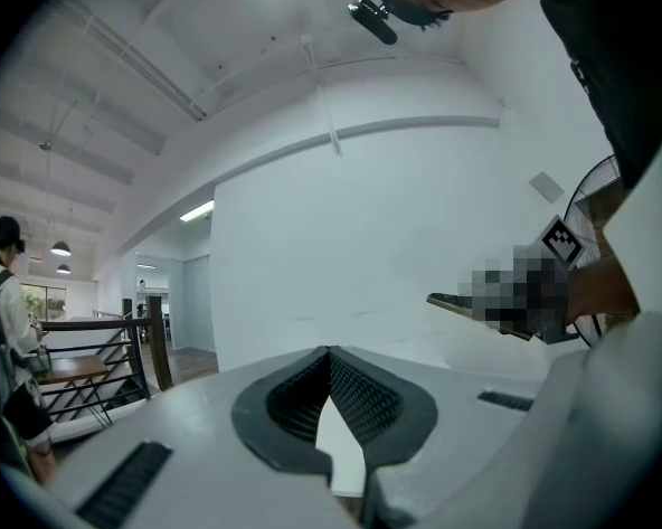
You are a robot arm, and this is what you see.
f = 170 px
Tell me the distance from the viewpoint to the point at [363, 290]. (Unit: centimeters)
Its depth is about 83.4 cm.
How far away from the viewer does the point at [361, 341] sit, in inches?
Depth: 31.5 in.
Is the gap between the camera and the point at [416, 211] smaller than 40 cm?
No
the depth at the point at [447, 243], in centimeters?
77.1 cm, roughly.
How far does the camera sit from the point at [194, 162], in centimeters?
Roughly 132.2 cm.
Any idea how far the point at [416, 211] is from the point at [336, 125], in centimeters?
They're about 78.7 cm apart.
